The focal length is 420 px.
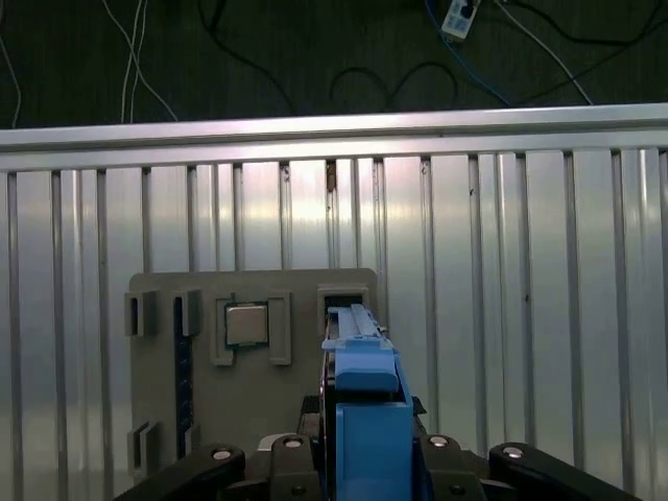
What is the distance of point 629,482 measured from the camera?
341 mm

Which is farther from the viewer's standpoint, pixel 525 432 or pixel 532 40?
pixel 532 40

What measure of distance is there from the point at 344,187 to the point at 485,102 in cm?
101.4

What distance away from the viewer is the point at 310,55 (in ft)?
3.926

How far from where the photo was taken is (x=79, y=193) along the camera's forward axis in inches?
14.16

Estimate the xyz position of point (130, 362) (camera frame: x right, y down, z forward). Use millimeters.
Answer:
(-169, 91, 346)

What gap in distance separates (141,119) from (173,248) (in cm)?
104.1

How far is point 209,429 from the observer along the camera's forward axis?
342mm

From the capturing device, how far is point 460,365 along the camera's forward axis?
0.346 metres

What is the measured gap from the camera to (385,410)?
115 mm

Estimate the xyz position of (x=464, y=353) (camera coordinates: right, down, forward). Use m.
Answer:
(0.112, 0.082, 0.346)

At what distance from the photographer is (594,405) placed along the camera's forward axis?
0.342 metres

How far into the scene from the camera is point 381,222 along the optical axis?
35.3 cm

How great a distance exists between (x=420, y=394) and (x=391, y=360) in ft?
0.802

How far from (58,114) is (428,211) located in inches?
51.82

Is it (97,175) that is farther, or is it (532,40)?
(532,40)

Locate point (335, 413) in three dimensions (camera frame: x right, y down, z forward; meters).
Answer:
(0.001, 0.045, 0.118)

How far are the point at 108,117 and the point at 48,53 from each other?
10.75 inches

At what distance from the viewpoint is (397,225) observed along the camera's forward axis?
35.0 centimetres

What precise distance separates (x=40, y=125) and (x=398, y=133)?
131.5 centimetres

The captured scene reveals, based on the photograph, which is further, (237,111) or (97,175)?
(237,111)
